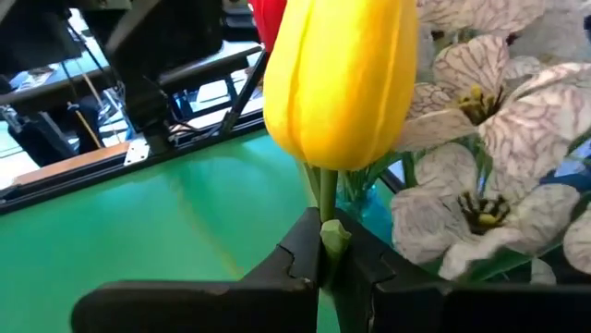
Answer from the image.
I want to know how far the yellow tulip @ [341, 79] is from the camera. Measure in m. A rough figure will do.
0.07 metres.
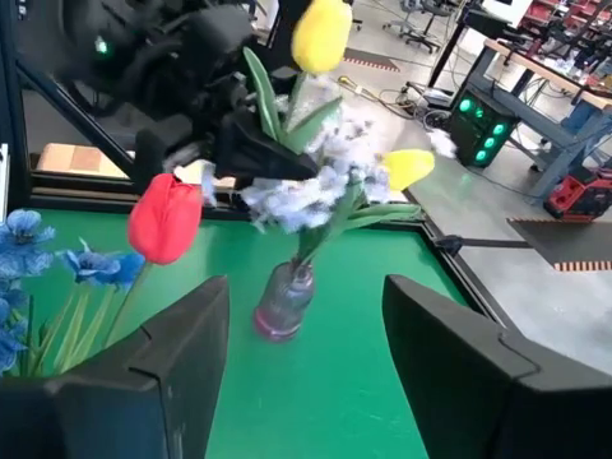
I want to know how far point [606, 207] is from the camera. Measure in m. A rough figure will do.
3.48 metres.
